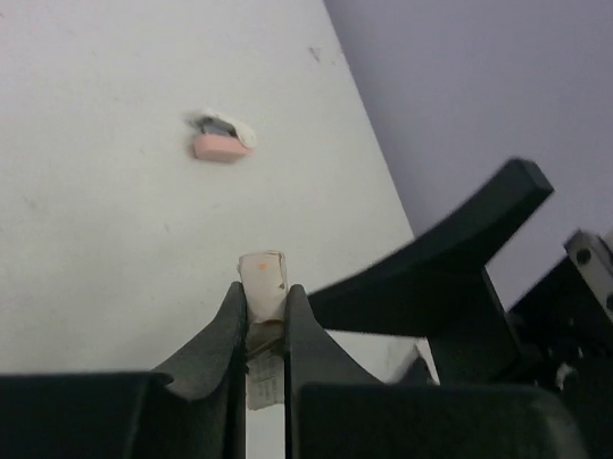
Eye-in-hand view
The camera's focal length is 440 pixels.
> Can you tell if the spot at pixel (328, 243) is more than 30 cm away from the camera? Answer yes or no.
Yes
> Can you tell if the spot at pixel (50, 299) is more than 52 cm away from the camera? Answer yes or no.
No
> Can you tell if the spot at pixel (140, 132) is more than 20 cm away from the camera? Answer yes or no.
Yes
